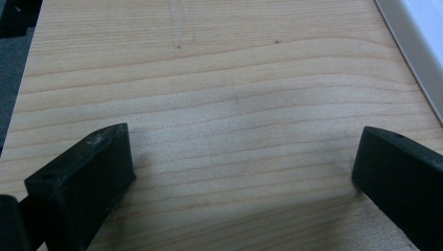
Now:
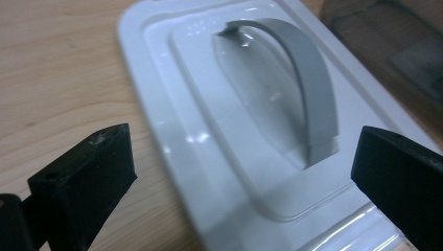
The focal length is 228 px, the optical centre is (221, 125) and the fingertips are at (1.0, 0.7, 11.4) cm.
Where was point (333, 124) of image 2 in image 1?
out of view
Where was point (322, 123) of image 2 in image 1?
out of view
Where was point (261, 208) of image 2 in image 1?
out of view
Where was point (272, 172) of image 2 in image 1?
out of view
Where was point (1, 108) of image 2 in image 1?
[247, 18]
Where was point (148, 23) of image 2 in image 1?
out of view
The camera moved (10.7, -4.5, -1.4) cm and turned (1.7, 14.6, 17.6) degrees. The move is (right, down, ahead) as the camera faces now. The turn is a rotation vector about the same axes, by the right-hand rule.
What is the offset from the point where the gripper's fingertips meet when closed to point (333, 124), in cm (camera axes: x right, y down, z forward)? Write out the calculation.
Match in image 1: out of view, so can't triangulate
Depth ~ 13.7 cm
Right of the camera = (x - centre x) * depth / focal length = (333 - 221) * 13.7 / 228 = 6.7 cm
Down from the camera = (y - centre y) * depth / focal length = (124 - 125) * 13.7 / 228 = -0.1 cm
Offset = (right, down, depth) - fingertips = (6.7, -0.1, 13.7) - (1.0, 0.7, 11.4) = (5.7, -0.8, 2.3) cm
If I closed now, would that point be between the fingertips? no
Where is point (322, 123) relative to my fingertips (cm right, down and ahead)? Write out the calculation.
Match in image 1: out of view, so can't triangulate
Depth ~ 13.3 cm
Right of the camera = (x - centre x) * depth / focal length = (322 - 221) * 13.3 / 228 = 5.9 cm
Down from the camera = (y - centre y) * depth / focal length = (123 - 125) * 13.3 / 228 = -0.1 cm
Offset = (right, down, depth) - fingertips = (5.9, -0.1, 13.3) - (1.0, 0.7, 11.4) = (4.9, -0.8, 1.9) cm
If I closed now, would that point be between the fingertips? no
